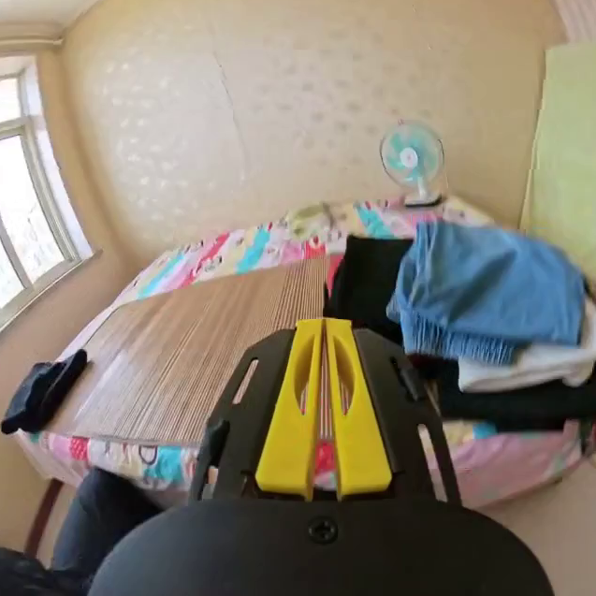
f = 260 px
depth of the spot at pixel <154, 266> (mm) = 1723
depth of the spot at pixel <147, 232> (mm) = 1906
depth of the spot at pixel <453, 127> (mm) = 1342
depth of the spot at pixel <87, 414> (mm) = 630
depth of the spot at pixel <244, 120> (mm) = 1462
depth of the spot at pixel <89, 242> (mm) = 1690
